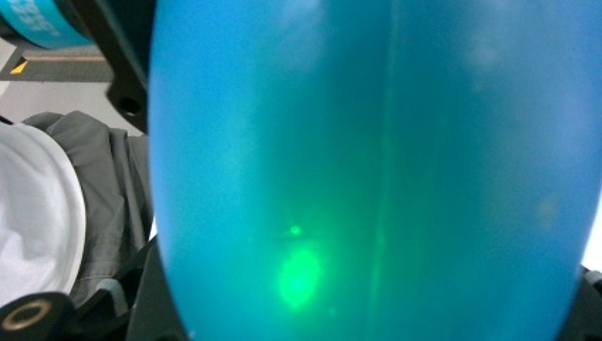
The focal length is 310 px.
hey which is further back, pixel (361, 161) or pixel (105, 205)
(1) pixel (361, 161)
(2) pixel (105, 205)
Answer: 2
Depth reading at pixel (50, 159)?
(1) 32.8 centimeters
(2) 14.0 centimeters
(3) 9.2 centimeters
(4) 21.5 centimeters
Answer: 1
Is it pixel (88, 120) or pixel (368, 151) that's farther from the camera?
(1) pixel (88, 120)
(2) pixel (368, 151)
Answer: 1
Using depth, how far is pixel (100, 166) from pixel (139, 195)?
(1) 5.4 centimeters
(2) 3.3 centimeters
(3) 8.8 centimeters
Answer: 1
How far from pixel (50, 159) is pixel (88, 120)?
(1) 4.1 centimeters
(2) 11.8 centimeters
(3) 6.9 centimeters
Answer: 3
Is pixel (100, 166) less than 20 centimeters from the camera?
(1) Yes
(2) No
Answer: 2
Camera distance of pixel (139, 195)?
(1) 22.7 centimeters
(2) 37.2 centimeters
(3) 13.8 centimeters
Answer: 2
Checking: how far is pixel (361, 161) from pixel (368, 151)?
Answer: 0.2 centimeters
